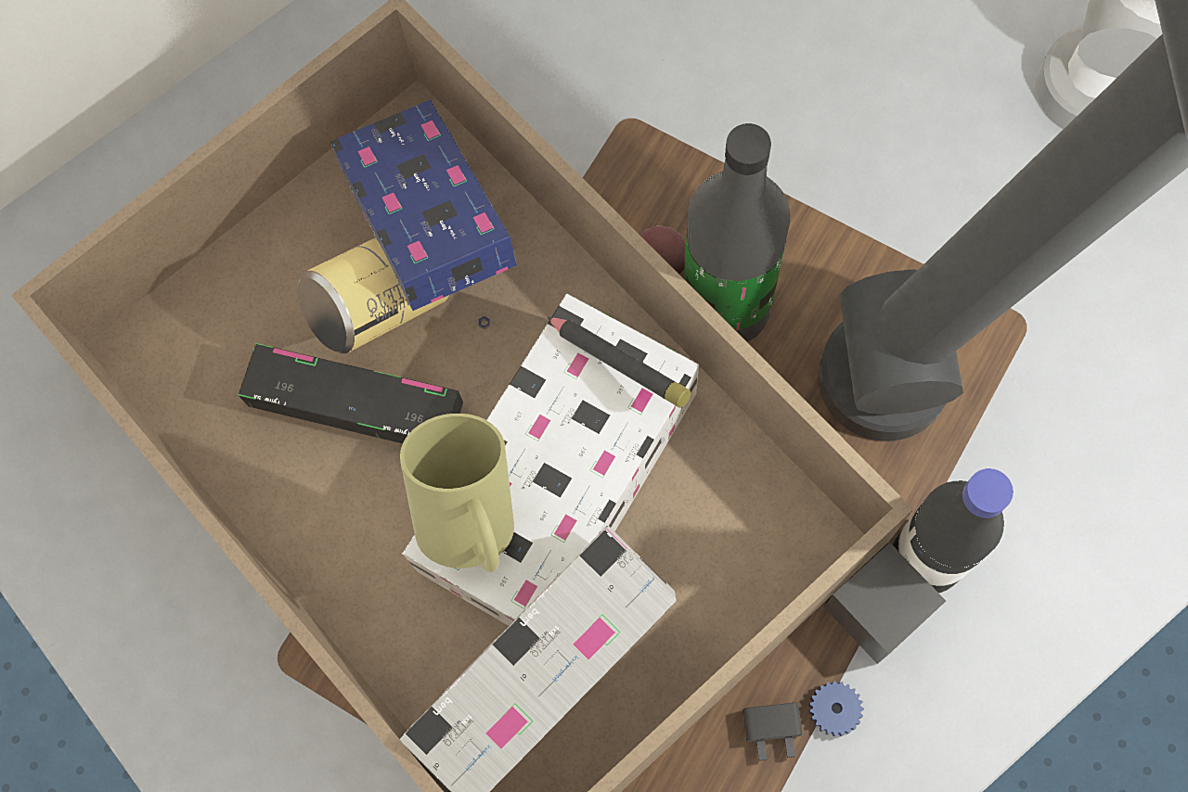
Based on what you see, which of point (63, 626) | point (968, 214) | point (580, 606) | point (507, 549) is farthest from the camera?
point (968, 214)

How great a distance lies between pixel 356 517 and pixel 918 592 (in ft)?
1.502

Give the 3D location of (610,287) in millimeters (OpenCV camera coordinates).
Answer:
(14, -94, 1270)

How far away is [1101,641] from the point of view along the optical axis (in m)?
1.168

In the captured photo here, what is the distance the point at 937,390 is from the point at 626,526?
0.899 feet

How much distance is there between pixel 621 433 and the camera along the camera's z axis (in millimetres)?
1148

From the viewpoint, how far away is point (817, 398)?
1236mm

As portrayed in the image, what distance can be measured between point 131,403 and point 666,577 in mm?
472

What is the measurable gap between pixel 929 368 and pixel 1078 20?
44.0 cm

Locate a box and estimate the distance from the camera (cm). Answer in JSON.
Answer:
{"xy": [423, 204], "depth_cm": 118.4}

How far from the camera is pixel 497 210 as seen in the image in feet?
4.251

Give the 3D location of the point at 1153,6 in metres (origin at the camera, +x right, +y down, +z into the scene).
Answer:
(0.433, -0.301, 1.135)

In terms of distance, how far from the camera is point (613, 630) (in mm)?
1036

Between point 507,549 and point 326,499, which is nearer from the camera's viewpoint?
point 507,549

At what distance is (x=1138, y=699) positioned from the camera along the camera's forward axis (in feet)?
6.747

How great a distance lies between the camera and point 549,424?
45.36 inches

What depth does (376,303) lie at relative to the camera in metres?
1.179

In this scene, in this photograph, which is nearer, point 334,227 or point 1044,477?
point 1044,477
